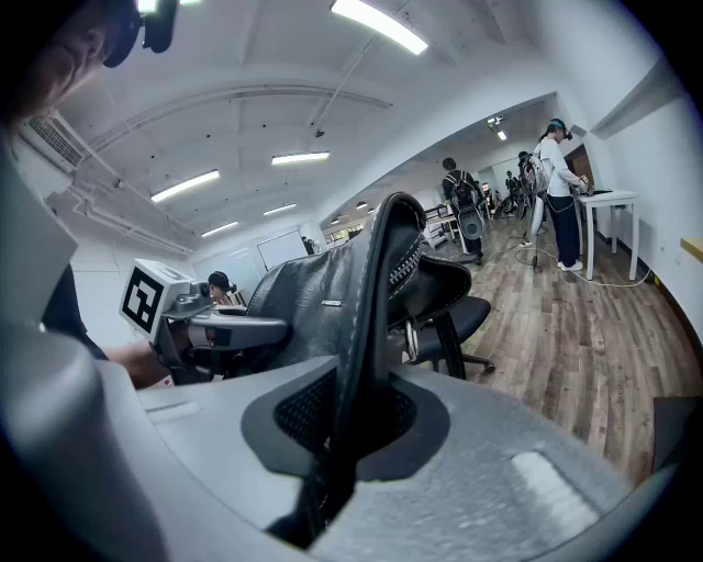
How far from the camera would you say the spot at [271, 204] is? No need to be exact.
499 cm
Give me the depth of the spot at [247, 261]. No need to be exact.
514 cm
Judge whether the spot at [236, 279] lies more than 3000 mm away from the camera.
Yes
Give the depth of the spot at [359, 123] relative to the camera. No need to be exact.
307 cm
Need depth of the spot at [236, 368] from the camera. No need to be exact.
17 cm
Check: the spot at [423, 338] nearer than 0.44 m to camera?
No
